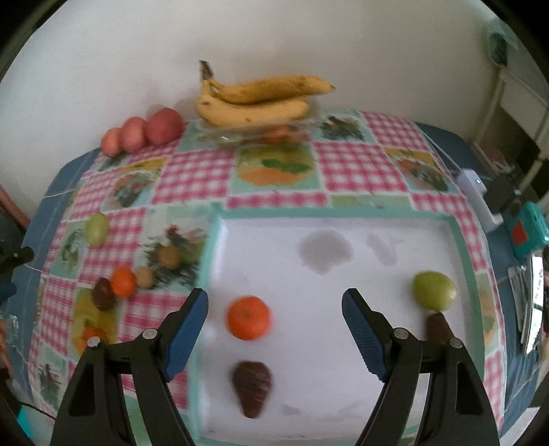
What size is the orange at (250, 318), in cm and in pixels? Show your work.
Real span ≈ 3.6 cm
Endpoints: (226, 318), (271, 318)
Span in pixels = 271 − 226 = 45 px
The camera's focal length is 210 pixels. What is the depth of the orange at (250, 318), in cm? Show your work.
Depth = focal length × real span ÷ span in pixels = 210 × 3.6 ÷ 45 = 16.8 cm
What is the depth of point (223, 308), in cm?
18.9
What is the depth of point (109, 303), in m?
0.179
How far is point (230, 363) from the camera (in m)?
0.163
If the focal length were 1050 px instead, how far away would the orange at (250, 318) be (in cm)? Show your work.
Depth = focal length × real span ÷ span in pixels = 1050 × 3.6 ÷ 45 = 84.0 cm
